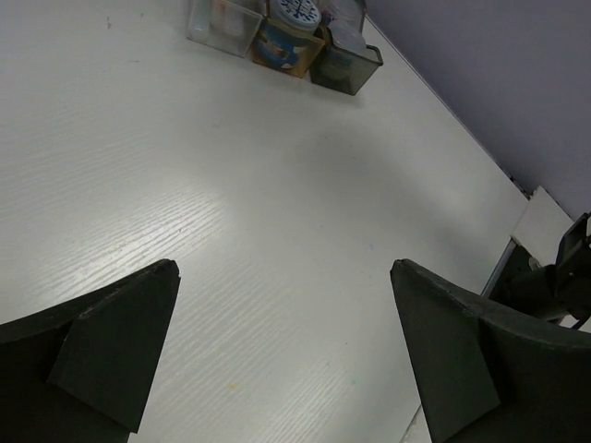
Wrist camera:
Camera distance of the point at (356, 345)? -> approx. 13.4 inches
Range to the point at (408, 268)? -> approx. 5.2 inches
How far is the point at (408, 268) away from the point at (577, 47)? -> approx. 24.3 inches
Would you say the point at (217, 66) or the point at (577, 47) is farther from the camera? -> the point at (577, 47)
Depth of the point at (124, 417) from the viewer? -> approx. 4.2 inches
